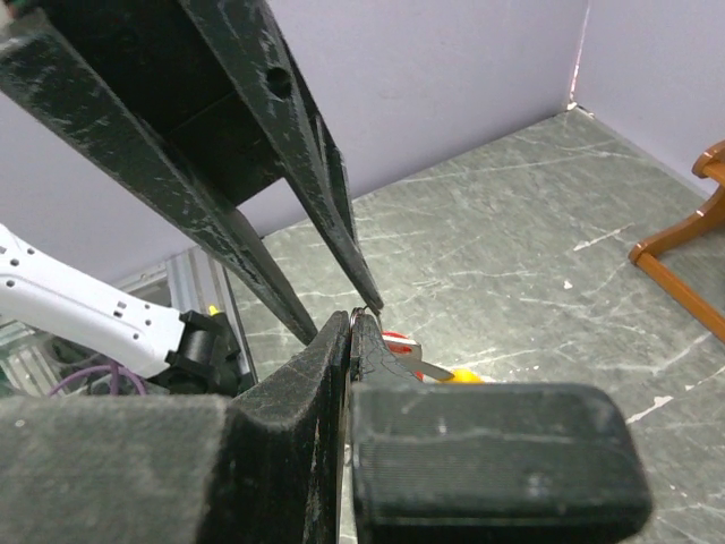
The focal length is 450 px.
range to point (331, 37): 61.0 cm
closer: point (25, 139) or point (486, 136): Point (25, 139)
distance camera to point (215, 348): 48.3 cm
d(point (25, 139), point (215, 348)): 37.0 cm
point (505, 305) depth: 60.5 cm
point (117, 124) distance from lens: 12.1 cm
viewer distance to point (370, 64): 66.0 cm
